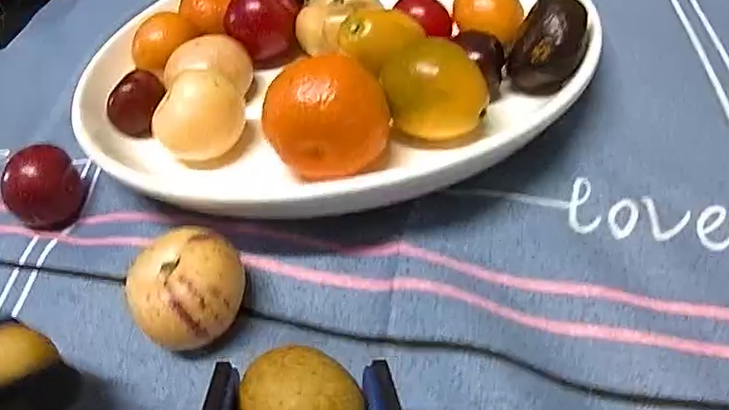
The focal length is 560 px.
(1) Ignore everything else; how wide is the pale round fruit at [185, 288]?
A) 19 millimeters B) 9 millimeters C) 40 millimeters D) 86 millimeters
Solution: C
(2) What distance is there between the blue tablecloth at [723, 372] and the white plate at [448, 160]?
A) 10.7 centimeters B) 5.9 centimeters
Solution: A
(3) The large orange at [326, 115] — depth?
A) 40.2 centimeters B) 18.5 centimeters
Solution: B
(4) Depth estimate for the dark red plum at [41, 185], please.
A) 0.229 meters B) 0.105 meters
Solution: A
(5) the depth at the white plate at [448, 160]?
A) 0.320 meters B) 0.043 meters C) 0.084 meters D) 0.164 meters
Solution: D
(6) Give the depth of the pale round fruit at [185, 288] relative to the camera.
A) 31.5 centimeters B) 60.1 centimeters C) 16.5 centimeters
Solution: C
